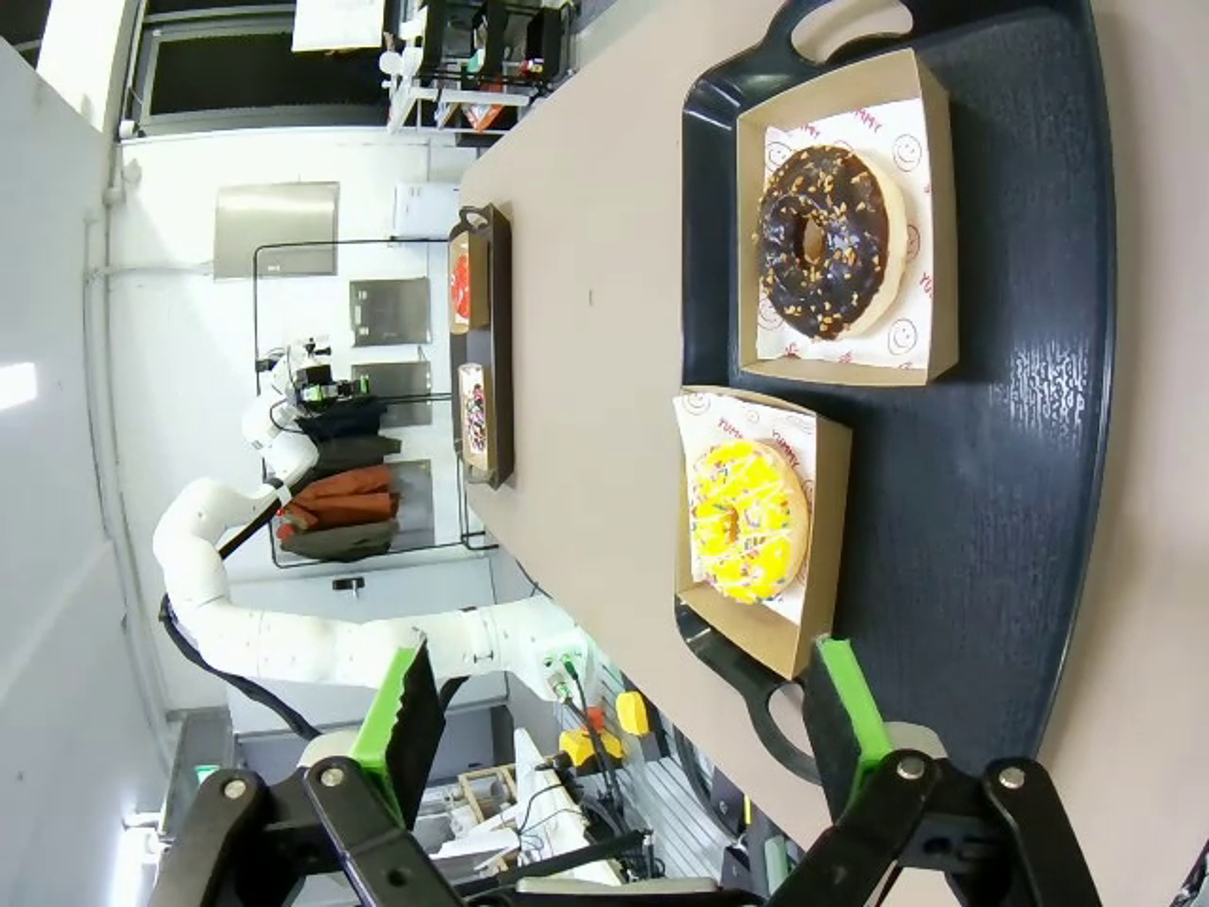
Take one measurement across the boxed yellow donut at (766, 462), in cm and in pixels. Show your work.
True size ≈ 15.2 cm
Opposite edges: (762, 395), (762, 662)
Size in pixels = 662 − 395 = 267 px
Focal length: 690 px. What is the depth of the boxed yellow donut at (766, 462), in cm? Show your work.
Depth = focal length × true size / size in pixels = 690 × 15.2 / 267 = 39.3 cm
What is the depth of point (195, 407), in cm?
357.8
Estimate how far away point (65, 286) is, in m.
2.635
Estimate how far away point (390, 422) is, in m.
4.169
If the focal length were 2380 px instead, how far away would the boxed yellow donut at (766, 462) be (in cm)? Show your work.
Depth = focal length × true size / size in pixels = 2380 × 15.2 / 267 = 135.5 cm
